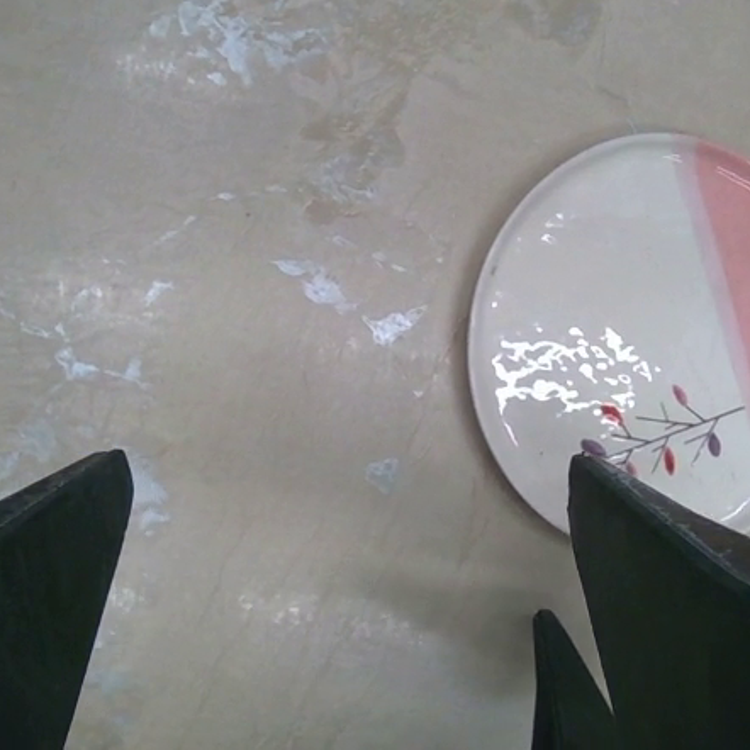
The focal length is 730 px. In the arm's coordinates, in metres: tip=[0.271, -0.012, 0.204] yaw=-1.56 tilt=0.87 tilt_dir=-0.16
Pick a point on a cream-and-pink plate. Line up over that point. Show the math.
Cream-and-pink plate: pixel (660, 324)
Spot straight below the gripper: (280, 402)
Gap right in the image ≈ 0.192 m
Gap up in the image ≈ 0.039 m
Image right, in the arm's axes = (cos(yaw), sin(yaw)) = (cos(-1.56), sin(-1.56)) = (0.011, -1.000)
Image up, in the arm's axes = (-sin(yaw), cos(yaw)) = (1.000, 0.011)
Move = gap right * image right + gap up * image up = 0.192 * (0.011, -1.000) + 0.039 * (1.000, 0.011) = (0.041, -0.192) m
New position = tip + move = (0.271, -0.012) + (0.041, -0.192) = (0.312, -0.204) m
Length of the move = sqrt(0.041^2 + (-0.192)^2) = 0.196 m
Already lined up (within 0.02 m)? 0.196 >= 0.02, so no
